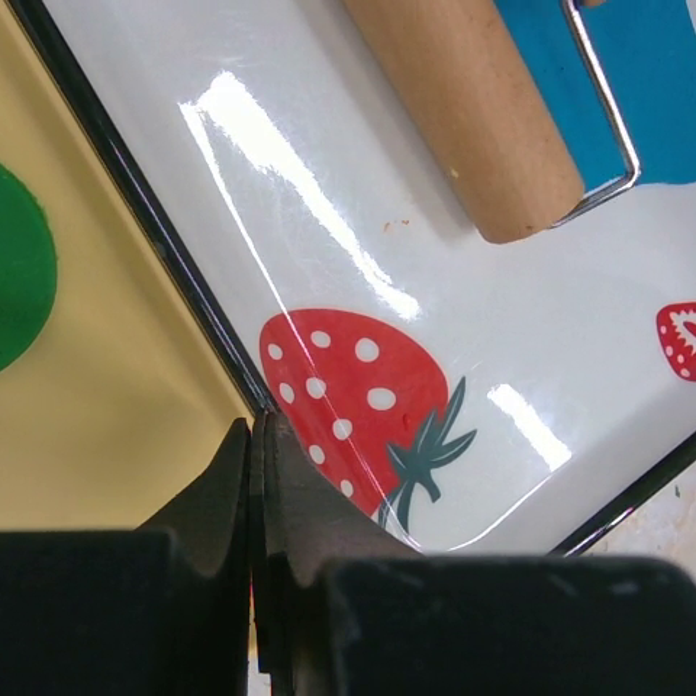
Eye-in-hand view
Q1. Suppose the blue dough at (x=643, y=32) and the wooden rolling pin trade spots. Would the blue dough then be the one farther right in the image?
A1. No.

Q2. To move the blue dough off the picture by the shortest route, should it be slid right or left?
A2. Right.

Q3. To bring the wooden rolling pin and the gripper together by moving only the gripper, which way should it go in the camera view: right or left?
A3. Right.

